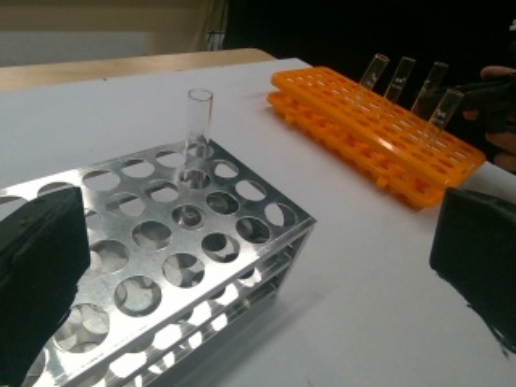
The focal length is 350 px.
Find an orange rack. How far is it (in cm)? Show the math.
Pixel: (368, 131)
Edges: (273, 83), (458, 185)
Span in pixels = √((458 - 273)² + (185 - 83)²) = 211 px
Real span ≈ 23.3 cm
Depth = focal length × real span / span in pixels = 350 × 23.3 / 211 = 38.6 cm
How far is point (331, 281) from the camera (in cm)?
26.7
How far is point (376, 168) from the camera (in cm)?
37.3
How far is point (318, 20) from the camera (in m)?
1.28
